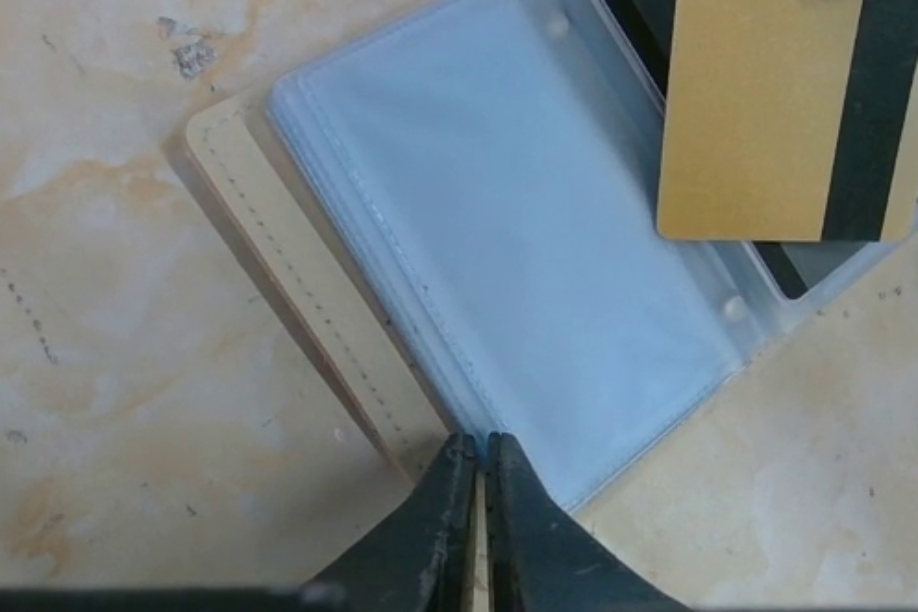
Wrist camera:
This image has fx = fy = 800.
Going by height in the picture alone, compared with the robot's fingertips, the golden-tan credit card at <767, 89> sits higher.
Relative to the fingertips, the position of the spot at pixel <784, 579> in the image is lower.
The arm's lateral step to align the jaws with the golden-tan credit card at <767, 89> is 2.2 in to the right.
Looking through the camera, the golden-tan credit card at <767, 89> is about 6.1 in away.
